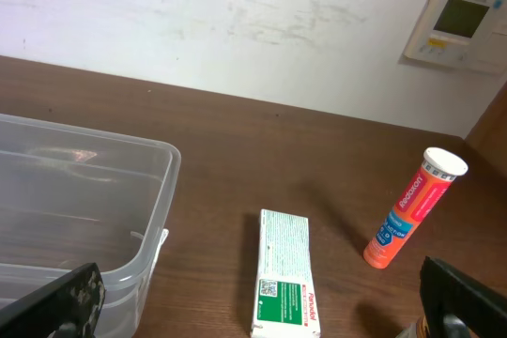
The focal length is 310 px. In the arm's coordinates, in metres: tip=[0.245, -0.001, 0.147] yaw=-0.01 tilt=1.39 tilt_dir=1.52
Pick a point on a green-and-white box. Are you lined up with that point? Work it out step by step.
Green-and-white box: pixel (285, 313)
Where the gripper would land if lowered vertically: below the image
Offset right in the image: about 0.055 m
Offset up in the image: about 0.067 m
Image right, in the arm's axes = (cos(yaw), sin(yaw)) = (cos(-0.01), sin(-0.01)) = (1.000, -0.010)
Image up, in the arm's axes = (-sin(yaw), cos(yaw)) = (0.010, 1.000)
Move = offset right * image right + offset up * image up = 0.055 * (1.000, -0.010) + 0.067 * (0.010, 1.000) = (0.056, 0.066) m
Target = tip + move = (0.245, -0.001) + (0.056, 0.066) = (0.301, 0.065) m
Length of the move = sqrt(0.056^2 + 0.066^2) = 0.087 m
Lined up (within 0.02 m)? 0.087 >= 0.02, so no
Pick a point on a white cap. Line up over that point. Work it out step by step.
White cap: pixel (440, 158)
Where the gripper would land if lowered vertically: below the image
Offset right in the image: about 0.167 m
Offset up in the image: about 0.154 m
Image right, in the arm's axes = (cos(yaw), sin(yaw)) = (cos(-0.01), sin(-0.01)) = (1.000, -0.010)
Image up, in the arm's axes = (-sin(yaw), cos(yaw)) = (0.010, 1.000)
Move = offset right * image right + offset up * image up = 0.167 * (1.000, -0.010) + 0.154 * (0.010, 1.000) = (0.169, 0.152) m
Target = tip + move = (0.245, -0.001) + (0.169, 0.152) = (0.414, 0.151) m
Length of the move = sqrt(0.169^2 + 0.152^2) = 0.227 m
Lined up to begin with (within 0.02 m)? 0.227 >= 0.02, so no
